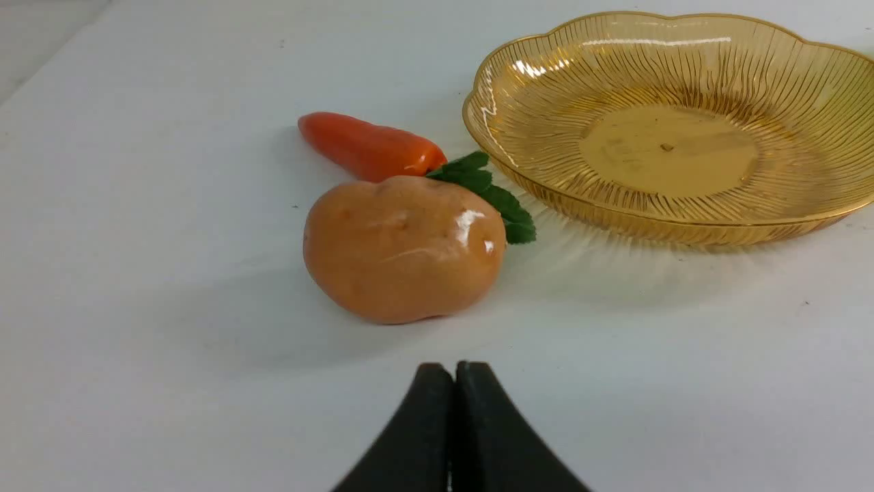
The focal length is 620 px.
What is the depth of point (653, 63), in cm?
43.4
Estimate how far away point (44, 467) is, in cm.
24.9
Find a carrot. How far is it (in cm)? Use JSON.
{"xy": [380, 152], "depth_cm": 35.2}
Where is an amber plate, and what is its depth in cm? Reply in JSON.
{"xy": [678, 125], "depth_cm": 40.5}
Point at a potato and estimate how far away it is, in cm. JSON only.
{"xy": [405, 241], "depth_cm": 25.6}
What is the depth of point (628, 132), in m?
0.402
